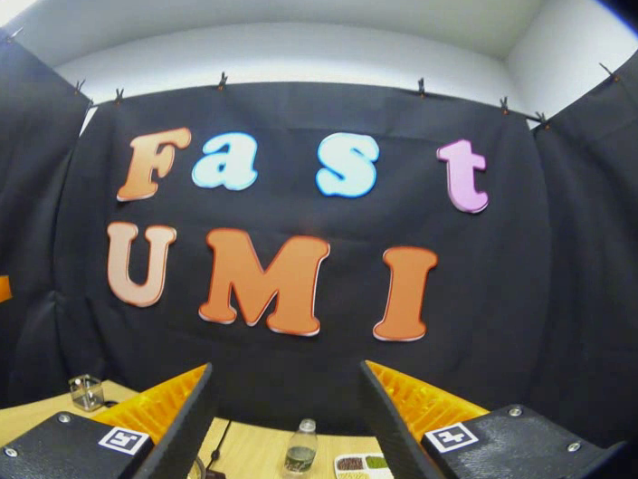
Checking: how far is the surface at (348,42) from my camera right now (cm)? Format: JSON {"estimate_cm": 89.5}
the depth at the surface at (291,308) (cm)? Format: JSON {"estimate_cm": 69.9}
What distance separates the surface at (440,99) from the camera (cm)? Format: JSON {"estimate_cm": 77.9}
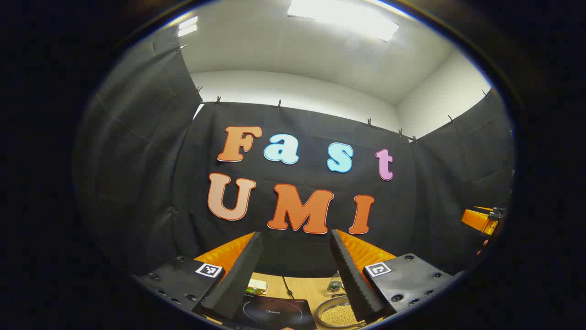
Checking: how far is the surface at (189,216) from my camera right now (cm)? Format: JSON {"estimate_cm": 70.4}
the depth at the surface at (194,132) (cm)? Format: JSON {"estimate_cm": 82.2}
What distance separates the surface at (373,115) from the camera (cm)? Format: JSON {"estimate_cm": 178.0}
